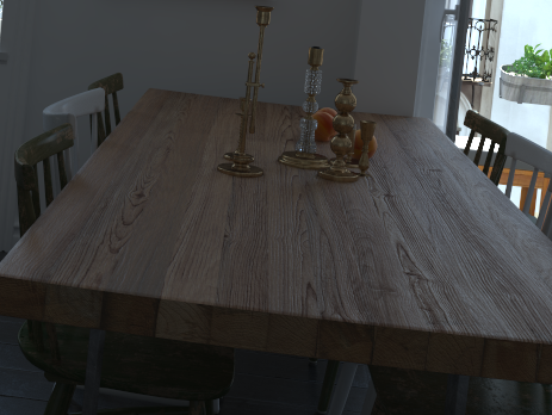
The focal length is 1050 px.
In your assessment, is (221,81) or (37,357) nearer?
(37,357)

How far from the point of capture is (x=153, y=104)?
344 centimetres

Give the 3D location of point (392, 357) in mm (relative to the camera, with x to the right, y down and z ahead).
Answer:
(173, 218, 1677)

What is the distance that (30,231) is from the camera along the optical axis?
6.17 ft

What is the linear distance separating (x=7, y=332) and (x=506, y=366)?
2.05m

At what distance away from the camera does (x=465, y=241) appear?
86.6 inches

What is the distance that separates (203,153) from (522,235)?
868mm

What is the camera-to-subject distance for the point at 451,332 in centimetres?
167

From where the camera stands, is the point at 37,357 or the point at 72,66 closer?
the point at 37,357

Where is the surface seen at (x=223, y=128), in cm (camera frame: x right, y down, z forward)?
(-16, -23, 318)

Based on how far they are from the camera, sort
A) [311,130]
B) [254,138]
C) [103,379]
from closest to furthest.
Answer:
[103,379]
[311,130]
[254,138]

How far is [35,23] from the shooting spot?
394cm

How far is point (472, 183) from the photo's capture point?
2776mm

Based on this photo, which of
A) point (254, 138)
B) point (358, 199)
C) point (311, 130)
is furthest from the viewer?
point (254, 138)

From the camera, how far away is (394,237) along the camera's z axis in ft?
7.12

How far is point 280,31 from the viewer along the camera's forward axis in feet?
13.0

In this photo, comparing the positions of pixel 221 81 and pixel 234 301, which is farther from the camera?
pixel 221 81

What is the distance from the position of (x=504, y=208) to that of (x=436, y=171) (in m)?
0.38

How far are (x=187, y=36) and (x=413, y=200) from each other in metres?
1.70

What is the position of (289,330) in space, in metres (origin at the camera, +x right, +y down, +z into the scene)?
(0.02, 0.18, 1.67)

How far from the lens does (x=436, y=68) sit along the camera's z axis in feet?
13.0

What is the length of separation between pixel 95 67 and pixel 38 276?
242 cm

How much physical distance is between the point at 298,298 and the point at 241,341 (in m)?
0.12
